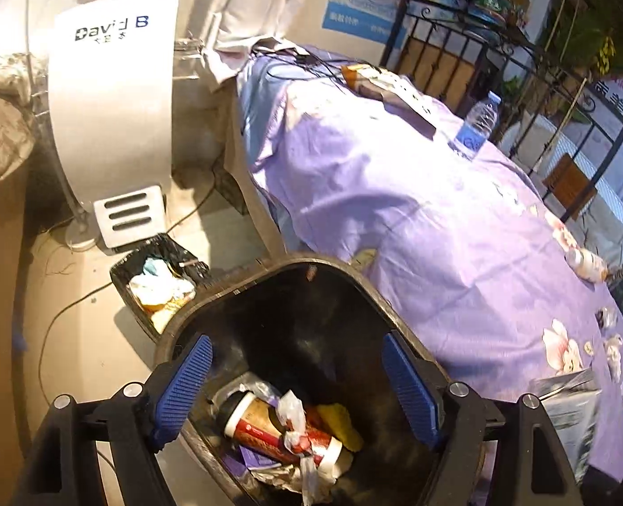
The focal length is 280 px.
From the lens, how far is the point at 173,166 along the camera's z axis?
1.207 m

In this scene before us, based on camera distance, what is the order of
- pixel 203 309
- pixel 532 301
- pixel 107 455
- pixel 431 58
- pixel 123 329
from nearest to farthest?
pixel 203 309, pixel 532 301, pixel 107 455, pixel 123 329, pixel 431 58

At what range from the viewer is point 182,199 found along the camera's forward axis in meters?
1.082

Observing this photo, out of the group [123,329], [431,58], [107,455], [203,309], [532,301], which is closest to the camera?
[203,309]

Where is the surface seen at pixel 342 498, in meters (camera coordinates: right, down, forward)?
(0.055, 0.378, 0.295)

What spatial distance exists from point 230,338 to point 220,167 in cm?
109.4

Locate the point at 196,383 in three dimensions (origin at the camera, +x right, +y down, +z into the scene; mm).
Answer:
(-44, 50, 90)

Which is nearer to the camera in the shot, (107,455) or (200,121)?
(107,455)

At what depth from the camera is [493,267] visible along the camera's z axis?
0.262 m

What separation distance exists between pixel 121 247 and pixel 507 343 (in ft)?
3.667

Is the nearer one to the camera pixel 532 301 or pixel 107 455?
pixel 532 301

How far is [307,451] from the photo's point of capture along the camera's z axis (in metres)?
0.292

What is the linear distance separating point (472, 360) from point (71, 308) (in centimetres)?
107.2

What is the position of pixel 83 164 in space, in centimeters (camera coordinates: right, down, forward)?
(-63.2, -26.0, 53.9)

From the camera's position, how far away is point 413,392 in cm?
7.8

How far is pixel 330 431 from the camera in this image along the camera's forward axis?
0.354 m

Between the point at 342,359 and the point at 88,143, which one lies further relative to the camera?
the point at 88,143

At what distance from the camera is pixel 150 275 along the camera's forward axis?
22.69 inches

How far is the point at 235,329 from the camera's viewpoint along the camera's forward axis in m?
0.275

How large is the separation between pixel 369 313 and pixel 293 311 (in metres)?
0.092

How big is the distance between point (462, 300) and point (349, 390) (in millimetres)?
190

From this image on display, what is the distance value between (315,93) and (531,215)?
1.728ft

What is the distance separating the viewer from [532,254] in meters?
0.331
